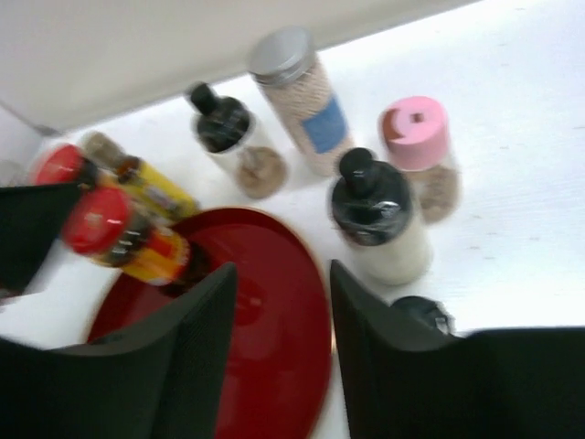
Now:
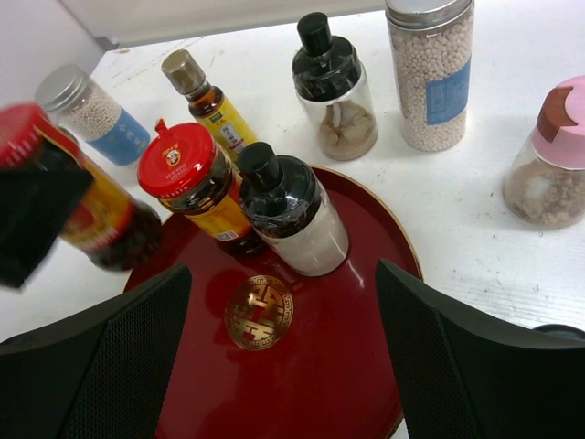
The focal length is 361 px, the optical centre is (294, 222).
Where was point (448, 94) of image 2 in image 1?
[325, 127]
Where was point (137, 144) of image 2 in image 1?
hidden
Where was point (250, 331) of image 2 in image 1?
hidden
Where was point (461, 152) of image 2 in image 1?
hidden
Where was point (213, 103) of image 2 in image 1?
[133, 171]
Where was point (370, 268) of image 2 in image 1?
[294, 286]
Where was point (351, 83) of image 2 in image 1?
[243, 133]
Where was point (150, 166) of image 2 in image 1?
[75, 231]
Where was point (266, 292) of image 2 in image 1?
hidden
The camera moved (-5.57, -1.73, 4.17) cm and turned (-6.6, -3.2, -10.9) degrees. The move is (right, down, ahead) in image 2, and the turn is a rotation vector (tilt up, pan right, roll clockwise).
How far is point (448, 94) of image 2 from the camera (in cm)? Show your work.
In image 1: (325, 127)
Lens distortion: small
Corrected for the turn = (325, 127) rotated by (6.6, 3.2, 10.9) degrees = (369, 90)
Parallax in x = 369 - 448 = -79 px
Pixels from centre = 369 - 294 = 75 px
Depth = (focal length * move right - pixels from centre * move ahead) / parallax = (361 * (-5.57) - 75 * 4.17) / (-79) = (-2010.77 - 312.75) / (-79) = -2323.52 / (-79) = 29.4 cm
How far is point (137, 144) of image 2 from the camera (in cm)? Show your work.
In image 1: hidden, so can't triangulate
Estimated depth ≈ 43.4 cm
